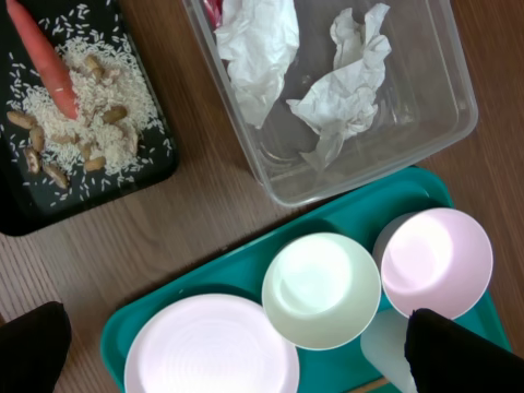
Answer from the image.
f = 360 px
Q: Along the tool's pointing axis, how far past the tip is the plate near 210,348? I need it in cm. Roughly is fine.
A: Still 21 centimeters.
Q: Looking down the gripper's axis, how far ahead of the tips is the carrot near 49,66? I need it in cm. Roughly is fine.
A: 27 centimeters forward.
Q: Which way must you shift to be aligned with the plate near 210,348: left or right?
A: left
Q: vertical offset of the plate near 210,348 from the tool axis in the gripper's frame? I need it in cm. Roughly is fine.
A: It's 25 centimeters down.
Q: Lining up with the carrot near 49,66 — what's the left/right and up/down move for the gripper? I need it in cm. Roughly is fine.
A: Correction is 17 centimeters to the left and 4 centimeters up.
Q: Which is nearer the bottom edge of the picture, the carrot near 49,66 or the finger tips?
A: The finger tips are nearer the bottom of the picture than the carrot near 49,66.
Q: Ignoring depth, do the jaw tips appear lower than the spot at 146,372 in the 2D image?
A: No.
